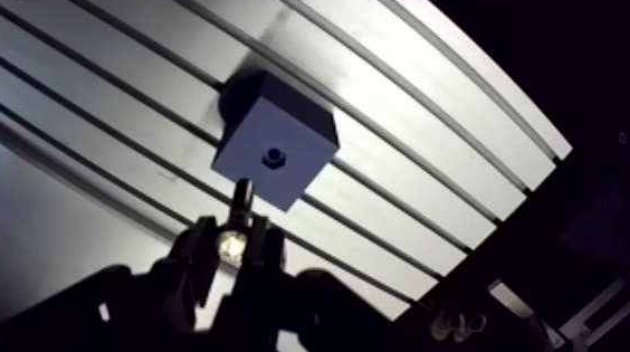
Operator: Quick one: depth of the surface at column 383, row 207?
Robot: Approximately 44.5cm.
Operator: How far off is the surface at column 340, row 127 from the surface at column 1, row 197?
Robot: Somewhere around 39.8cm.
Operator: So how far away from us is the surface at column 169, row 177 in this picture?
Robot: 41.8cm or so.
Operator: the surface at column 349, row 230 further than 27cm from cam
True or false?
Robot: True
Operator: Which one is more in the foreground, the surface at column 66, row 9 or the surface at column 1, row 197?
Robot: The surface at column 66, row 9.
